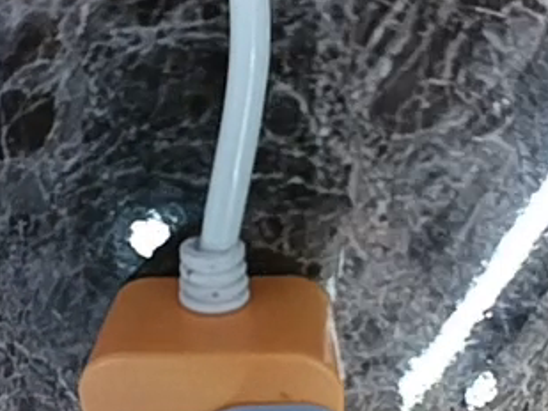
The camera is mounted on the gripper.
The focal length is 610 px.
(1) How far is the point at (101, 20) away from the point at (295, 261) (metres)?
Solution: Roughly 0.064 m in a straight line.
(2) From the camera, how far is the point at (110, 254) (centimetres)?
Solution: The depth is 13.1 cm.
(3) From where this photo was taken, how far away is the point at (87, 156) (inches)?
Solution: About 4.9 in.
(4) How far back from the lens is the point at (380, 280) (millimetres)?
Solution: The camera is 128 mm from the point at (380, 280).
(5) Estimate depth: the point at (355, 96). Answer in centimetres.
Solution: It's roughly 11.6 cm from the lens.
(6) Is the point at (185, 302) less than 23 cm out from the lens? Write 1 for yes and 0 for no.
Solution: 1
